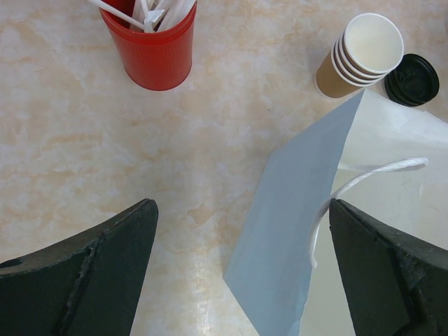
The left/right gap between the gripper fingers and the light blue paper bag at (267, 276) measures 0.022 meters to the right.
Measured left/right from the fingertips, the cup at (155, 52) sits 0.104 meters to the left.
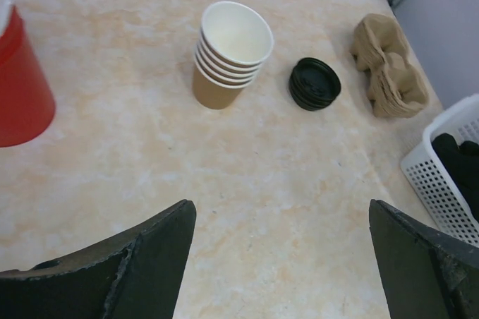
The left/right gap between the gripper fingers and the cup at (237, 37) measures 0.054 meters to the left.
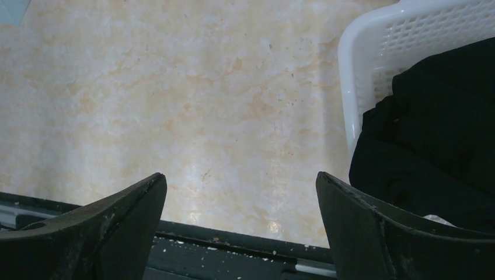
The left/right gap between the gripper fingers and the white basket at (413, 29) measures 0.180 meters to the right.
